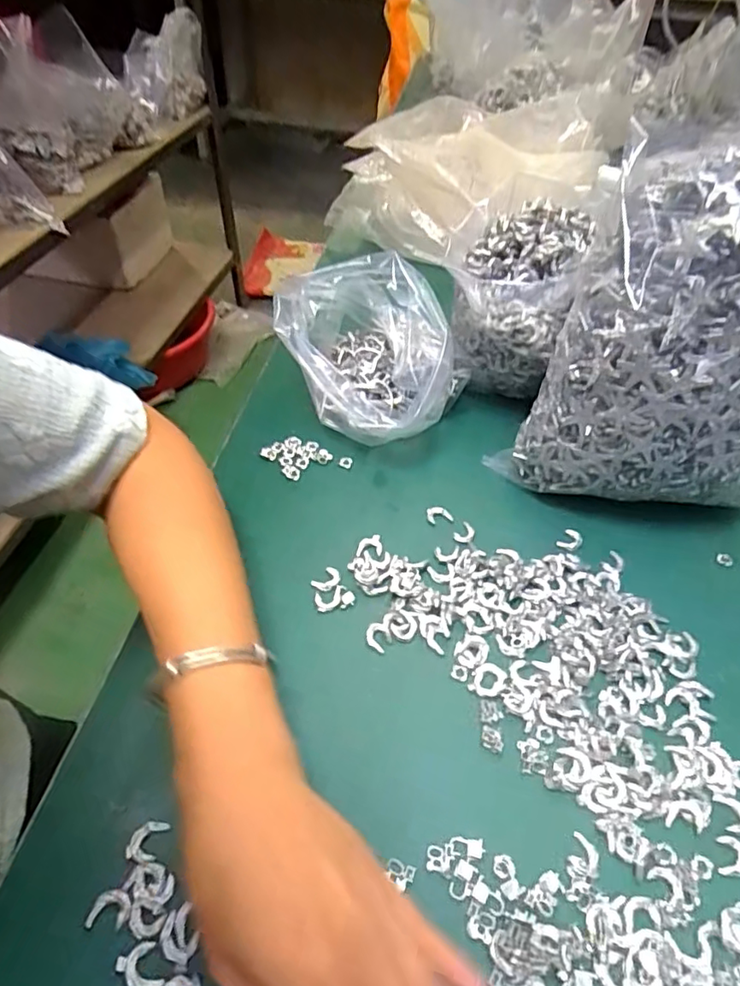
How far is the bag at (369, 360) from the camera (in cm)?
47.8
